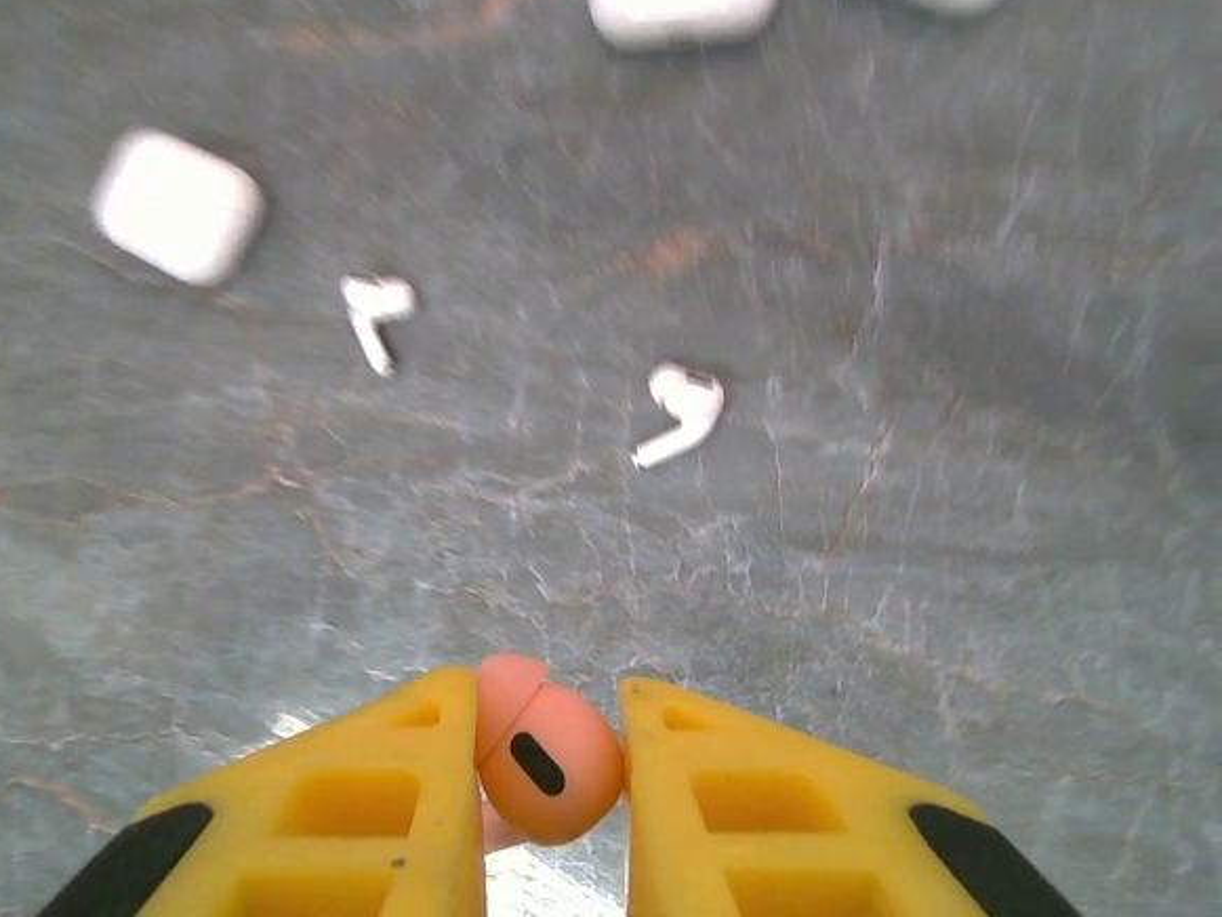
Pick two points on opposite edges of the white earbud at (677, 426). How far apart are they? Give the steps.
Real span ≈ 2.7 cm
Edges: (670, 458), (691, 370)
Apparent span = sqrt((691 - 670)^2 + (458 - 370)^2) = 90 px
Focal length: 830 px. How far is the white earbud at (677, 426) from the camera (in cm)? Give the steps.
Distance = focal length * real span / apparent span = 830 * 2.7 / 90 = 24.9 cm
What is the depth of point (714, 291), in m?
0.252
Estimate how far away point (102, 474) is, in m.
0.297
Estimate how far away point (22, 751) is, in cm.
28.7
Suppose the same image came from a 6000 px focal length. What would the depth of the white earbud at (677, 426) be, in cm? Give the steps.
Distance = focal length * real span / apparent span = 6000 * 2.7 / 90 = 180.0 cm
